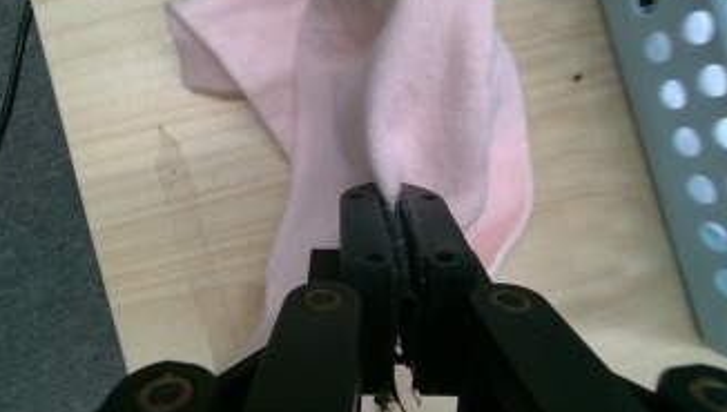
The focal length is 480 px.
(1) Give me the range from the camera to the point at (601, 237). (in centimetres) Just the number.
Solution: 17.1
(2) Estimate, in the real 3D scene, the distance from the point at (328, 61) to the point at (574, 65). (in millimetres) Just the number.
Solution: 90
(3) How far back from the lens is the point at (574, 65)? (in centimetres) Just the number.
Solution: 17.1
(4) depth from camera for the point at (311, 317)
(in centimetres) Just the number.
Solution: 6.9
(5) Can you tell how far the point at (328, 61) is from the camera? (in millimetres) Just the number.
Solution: 138
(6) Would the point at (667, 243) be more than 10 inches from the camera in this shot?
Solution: nope
